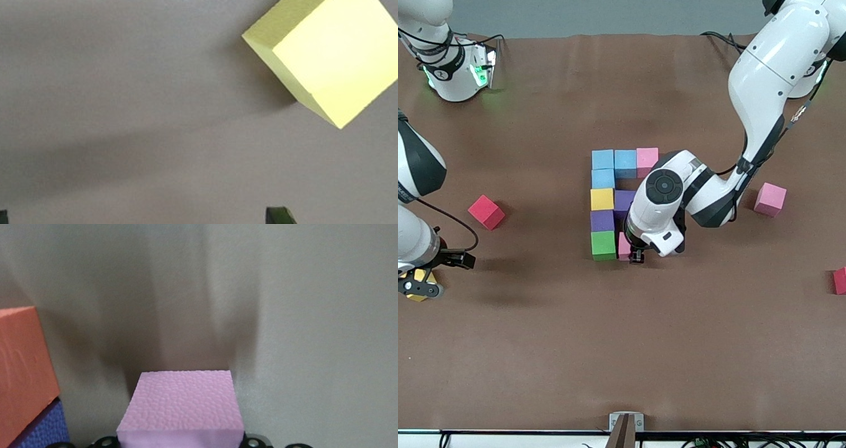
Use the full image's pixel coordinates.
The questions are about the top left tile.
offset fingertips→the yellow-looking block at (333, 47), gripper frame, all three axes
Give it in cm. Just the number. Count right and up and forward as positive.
(10.0, 5.7, 7.2)
